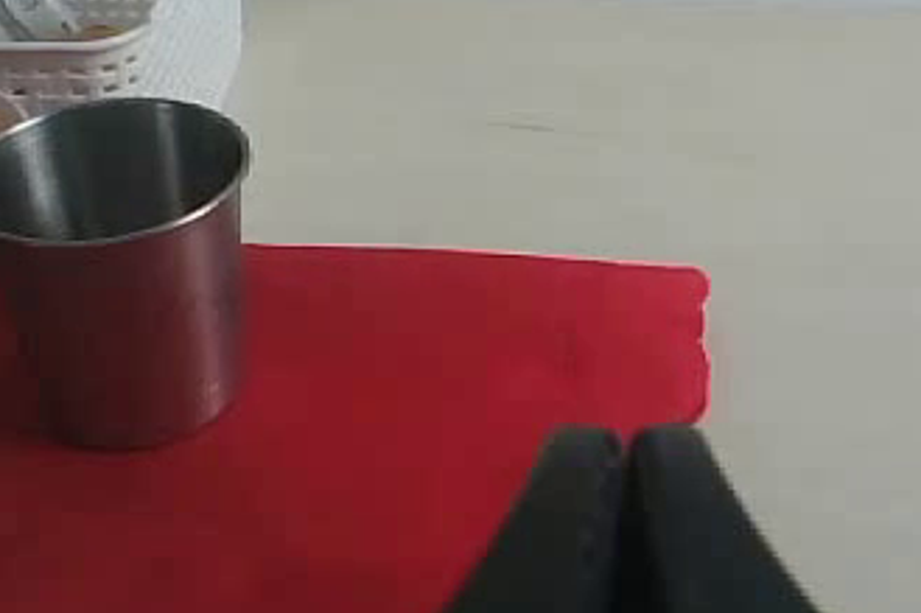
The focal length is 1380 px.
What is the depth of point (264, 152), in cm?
55.7
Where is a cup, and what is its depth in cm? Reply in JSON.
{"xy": [102, 205], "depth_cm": 41.6}
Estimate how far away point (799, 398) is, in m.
0.435
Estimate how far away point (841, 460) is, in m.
0.412
